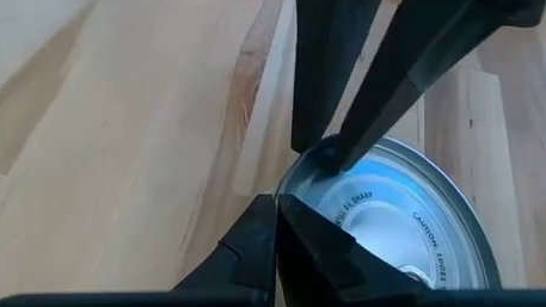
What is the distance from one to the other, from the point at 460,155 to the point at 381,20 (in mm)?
97

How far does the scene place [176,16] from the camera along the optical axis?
218mm

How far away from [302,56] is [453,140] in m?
0.116

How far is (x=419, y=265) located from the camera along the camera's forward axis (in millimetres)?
134

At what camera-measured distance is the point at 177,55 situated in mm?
203

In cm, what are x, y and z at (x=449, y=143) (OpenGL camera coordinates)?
(8.9, 0.5, -20.2)

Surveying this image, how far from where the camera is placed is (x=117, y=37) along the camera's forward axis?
20.3 centimetres

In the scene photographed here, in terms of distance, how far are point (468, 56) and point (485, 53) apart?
12 mm

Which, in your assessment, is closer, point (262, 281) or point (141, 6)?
point (262, 281)

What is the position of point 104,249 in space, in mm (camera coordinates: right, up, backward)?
(-67, -38, -149)

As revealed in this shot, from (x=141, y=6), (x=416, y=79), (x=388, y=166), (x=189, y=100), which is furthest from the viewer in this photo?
(x=141, y=6)

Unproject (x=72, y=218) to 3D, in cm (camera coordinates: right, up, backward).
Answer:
(-8.2, -2.6, -15.3)

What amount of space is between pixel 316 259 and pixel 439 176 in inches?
3.74

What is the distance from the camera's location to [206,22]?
219 mm

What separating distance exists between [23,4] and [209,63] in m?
0.113

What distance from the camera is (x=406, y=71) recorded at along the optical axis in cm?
11.1

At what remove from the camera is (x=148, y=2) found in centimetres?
21.9

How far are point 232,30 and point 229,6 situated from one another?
0.020 metres

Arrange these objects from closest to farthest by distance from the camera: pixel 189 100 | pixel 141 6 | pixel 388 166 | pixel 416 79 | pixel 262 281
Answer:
pixel 262 281, pixel 416 79, pixel 388 166, pixel 189 100, pixel 141 6

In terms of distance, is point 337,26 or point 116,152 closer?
point 337,26

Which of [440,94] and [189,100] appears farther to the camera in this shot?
[440,94]

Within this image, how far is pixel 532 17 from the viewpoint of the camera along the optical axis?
120mm

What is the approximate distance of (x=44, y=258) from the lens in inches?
5.66
